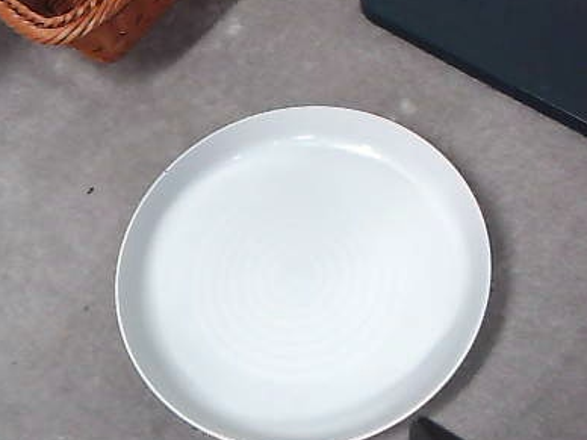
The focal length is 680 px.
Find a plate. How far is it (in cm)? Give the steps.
Position in the image: (304, 268)
Endpoints: (115, 279), (489, 279)
Size in the image = 489 − 115 = 374 px
Real size ≈ 18.4 cm
Depth = focal length × real size / size in the image = 680 × 18.4 / 374 = 33.5 cm
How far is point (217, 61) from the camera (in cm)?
42.6
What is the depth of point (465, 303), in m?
0.316
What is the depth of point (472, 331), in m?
0.302
